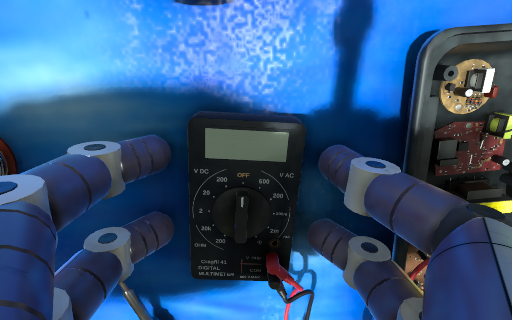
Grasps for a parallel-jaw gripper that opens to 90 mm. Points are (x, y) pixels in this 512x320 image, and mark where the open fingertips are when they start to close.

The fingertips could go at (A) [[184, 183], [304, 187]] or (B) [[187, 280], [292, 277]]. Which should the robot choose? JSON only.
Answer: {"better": "A", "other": "finger_hits_object"}

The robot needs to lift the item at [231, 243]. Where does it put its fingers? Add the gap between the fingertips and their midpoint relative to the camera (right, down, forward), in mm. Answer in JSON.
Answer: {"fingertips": [[184, 197], [302, 199]], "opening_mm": 90, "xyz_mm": [-9, 29, 211]}

